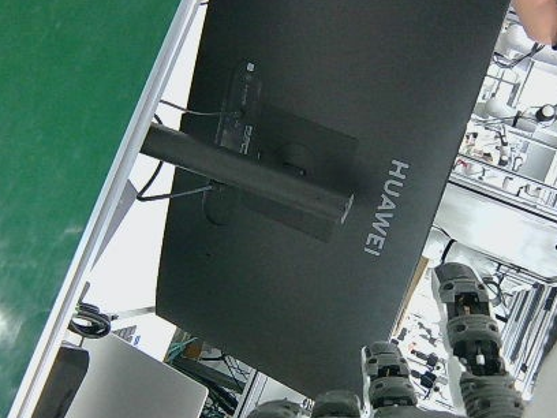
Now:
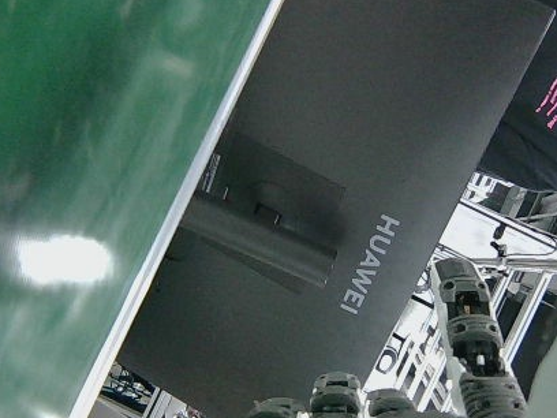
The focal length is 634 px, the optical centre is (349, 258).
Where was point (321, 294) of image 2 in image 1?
[346, 240]
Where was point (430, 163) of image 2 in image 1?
[430, 108]
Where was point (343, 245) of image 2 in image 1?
[361, 192]
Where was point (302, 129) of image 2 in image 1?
[317, 92]
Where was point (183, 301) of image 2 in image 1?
[230, 261]
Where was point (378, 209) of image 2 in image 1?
[389, 156]
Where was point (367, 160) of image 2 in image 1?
[375, 112]
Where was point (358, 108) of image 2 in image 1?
[363, 67]
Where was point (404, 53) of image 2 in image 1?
[398, 13]
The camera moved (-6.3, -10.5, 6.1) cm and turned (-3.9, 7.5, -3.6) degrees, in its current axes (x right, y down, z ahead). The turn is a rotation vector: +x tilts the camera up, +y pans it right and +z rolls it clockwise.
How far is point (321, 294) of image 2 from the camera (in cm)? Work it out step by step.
In image 1: (346, 240)
Lens distortion: small
Without the rotation = (346, 240) rotated by (3.9, -7.5, 3.6) degrees = (265, 193)
Parallax in y = 193 - 294 = -101 px
Pixels from centre = 193 - 258 = -65 px
Depth = (focal length * move down - pixels from centre * move ahead) / parallax = (634 * (-10.5) - (-65) * 6.1) / (-101) = (-6657 - (-396.5)) / (-101) = -6260.5 / (-101) = 62.0 cm
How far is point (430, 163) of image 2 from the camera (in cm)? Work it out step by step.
In image 1: (430, 108)
Lens distortion: small
Without the rotation = (430, 108) rotated by (3.9, -7.5, 3.6) degrees = (358, 66)
Parallax in y = 66 - 163 = -97 px
Pixels from centre = 66 - 258 = -192 px
Depth = (focal length * move down - pixels from centre * move ahead) / parallax = (634 * (-10.5) - (-192) * 6.1) / (-97) = (-6657 - (-1171.2)) / (-97) = -5485.8 / (-97) = 56.6 cm
